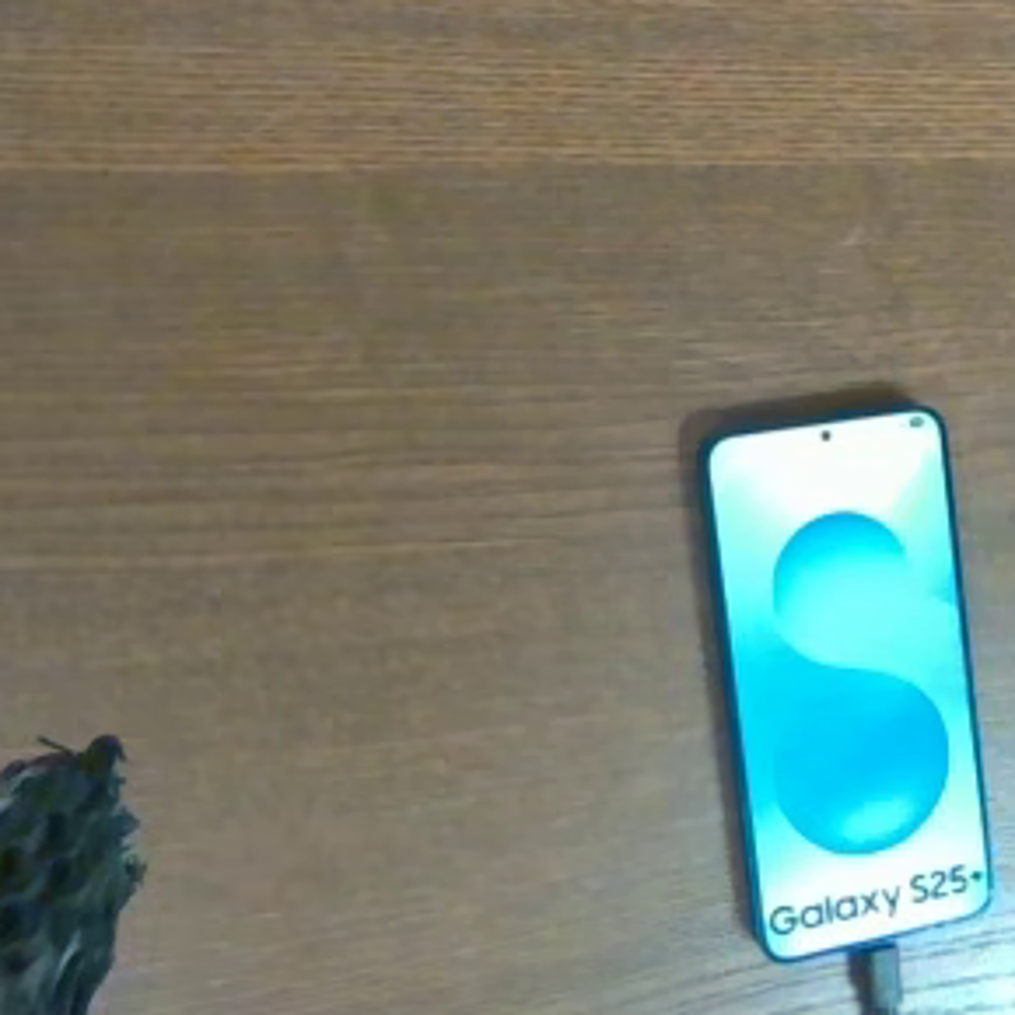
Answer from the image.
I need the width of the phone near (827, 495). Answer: approx. 7.4 cm
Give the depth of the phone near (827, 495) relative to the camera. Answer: approx. 33.0 cm
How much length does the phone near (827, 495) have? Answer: approx. 15.4 cm
